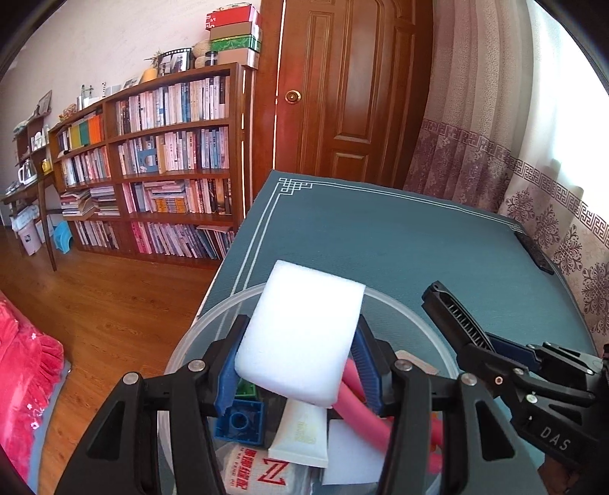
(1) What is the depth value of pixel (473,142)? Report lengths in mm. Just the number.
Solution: 493
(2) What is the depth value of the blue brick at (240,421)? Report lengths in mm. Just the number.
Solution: 125
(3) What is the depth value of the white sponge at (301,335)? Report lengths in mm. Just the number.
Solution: 94
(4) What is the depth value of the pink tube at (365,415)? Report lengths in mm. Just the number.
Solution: 116
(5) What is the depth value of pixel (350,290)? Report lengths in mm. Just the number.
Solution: 108
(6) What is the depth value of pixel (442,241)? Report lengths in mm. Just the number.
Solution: 353
